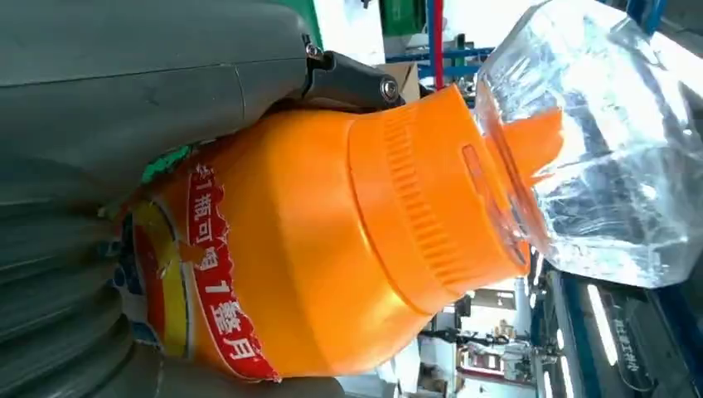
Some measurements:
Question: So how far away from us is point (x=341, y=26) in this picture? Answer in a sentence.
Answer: The z-distance from the camera to point (x=341, y=26) is 70.4 cm.

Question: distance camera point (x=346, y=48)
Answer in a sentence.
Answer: From the viewpoint of this photo, point (x=346, y=48) is 73.6 cm away.

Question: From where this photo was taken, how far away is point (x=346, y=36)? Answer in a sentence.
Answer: Seen from the camera, point (x=346, y=36) lies at a depth of 73.1 cm.

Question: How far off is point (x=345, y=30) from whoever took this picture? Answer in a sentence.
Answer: Looking through the camera, point (x=345, y=30) is about 72.3 cm away.

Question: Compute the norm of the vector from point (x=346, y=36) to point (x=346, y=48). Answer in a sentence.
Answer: A string stretched from point (x=346, y=36) to point (x=346, y=48) would measure 2.4 cm.

